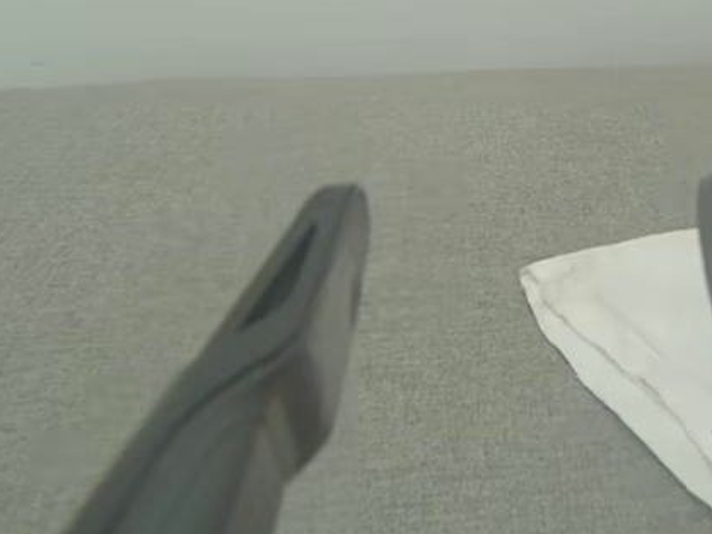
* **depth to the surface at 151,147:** 40.8 centimeters.
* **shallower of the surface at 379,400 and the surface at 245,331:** The surface at 245,331.
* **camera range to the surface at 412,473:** 24.5 centimeters.
